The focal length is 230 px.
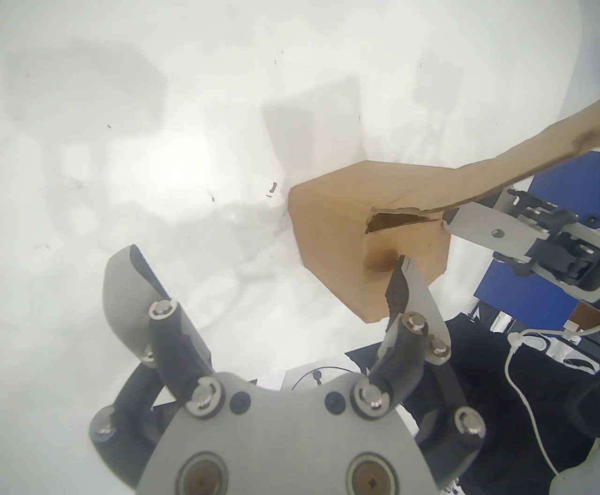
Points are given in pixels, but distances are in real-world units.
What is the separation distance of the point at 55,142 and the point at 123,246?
0.06 meters

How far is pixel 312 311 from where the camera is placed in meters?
0.25

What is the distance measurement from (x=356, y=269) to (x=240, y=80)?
131 mm

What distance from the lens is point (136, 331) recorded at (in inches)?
2.88

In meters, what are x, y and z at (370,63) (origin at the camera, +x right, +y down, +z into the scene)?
(0.059, -0.138, 0.162)

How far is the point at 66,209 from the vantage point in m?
0.12

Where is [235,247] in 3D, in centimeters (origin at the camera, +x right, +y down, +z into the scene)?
(-4.3, 0.0, 17.3)

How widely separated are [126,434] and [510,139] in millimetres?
481

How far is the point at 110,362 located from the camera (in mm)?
162

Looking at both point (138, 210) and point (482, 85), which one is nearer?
point (138, 210)

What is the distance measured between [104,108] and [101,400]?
8.41 inches

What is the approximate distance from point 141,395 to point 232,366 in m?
0.17

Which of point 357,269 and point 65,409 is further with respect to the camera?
point 65,409

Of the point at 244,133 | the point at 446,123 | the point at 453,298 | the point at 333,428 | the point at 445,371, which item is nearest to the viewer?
the point at 333,428

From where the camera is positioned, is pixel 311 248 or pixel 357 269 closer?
pixel 357 269

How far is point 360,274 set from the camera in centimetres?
12.5

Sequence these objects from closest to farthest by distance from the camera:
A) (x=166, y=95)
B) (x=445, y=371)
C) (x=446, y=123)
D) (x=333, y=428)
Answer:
(x=333, y=428) → (x=445, y=371) → (x=166, y=95) → (x=446, y=123)

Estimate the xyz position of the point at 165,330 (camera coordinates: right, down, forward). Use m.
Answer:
(-0.042, 0.028, 0.074)

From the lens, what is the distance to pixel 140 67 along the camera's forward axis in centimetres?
10.7

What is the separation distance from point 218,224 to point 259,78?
0.316ft

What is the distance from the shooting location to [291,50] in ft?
0.45

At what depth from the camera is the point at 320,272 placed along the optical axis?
173 millimetres

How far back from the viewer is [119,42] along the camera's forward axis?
3.91 inches
